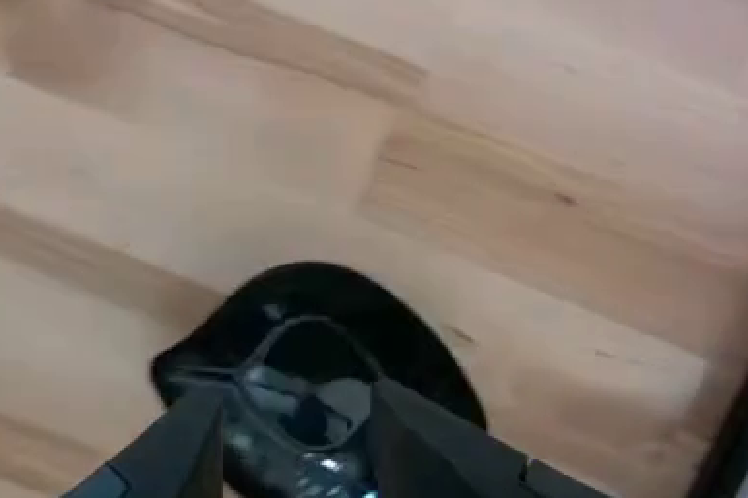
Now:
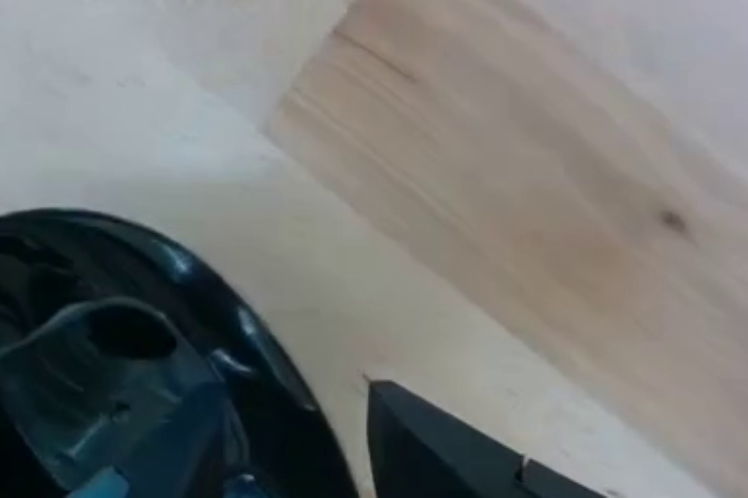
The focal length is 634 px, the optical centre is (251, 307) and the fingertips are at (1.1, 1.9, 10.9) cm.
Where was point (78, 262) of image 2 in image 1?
[285, 297]
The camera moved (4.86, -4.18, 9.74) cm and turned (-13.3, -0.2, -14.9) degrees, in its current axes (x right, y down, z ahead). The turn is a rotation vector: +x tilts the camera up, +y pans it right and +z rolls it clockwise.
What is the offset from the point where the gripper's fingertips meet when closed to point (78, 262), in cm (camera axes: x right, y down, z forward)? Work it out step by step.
Same point in image 1: (285, 297)
Lens distortion: small
With the camera's turn undone = (285, 297) rotated by (13.3, 0.2, 14.9) degrees = (309, 158)
Parallax in x = 309 − 78 = 231 px
Pixels from centre = 309 − 251 = 58 px
Depth = (focal length × move right − pixels from centre × move ahead) / parallax = (634 × 4.86 − 58 × 9.74) / 231 = (3081.24 − 564.92) / 231 = 2516.32 / 231 = 10.9 cm
Right of the camera = (x − centre x) × depth / focal length = (78 − 251) × 10.9 / 634 = -3.0 cm
Down from the camera = (y − centre y) × depth / focal length = (262 − 307) × 10.9 / 634 = -0.8 cm
Offset = (right, down, depth) − fingertips = (-3.0, -0.8, 10.9) − (1.1, 1.9, 10.9) = (-4.1, -2.7, 0.0) cm
Would the fingertips close on that exact spot? no
